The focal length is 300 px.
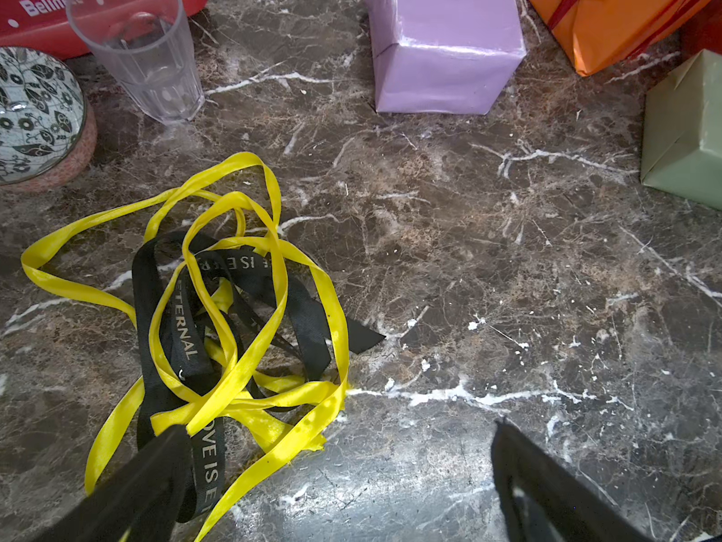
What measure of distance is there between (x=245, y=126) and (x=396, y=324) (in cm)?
25.0

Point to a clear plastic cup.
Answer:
[139,57]

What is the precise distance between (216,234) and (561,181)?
391 mm

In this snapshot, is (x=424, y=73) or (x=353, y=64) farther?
(x=353, y=64)

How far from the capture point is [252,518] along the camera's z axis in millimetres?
245

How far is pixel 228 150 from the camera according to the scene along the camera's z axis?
0.306 m

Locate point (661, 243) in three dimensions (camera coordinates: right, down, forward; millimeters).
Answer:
(350, -30, 381)

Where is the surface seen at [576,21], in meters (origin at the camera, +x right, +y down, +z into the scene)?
(0.260, -0.283, 0.388)

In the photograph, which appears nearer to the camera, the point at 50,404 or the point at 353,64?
the point at 50,404

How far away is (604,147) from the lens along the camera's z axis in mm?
398

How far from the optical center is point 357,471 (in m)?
0.268

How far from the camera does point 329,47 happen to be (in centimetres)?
35.6

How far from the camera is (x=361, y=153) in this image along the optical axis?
0.334 m

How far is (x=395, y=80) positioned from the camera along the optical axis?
12.28 inches

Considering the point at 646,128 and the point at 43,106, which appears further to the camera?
the point at 646,128

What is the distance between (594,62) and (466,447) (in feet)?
1.485

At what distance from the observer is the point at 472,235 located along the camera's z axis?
33.8 centimetres

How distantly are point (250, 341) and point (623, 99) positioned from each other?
1.771 ft
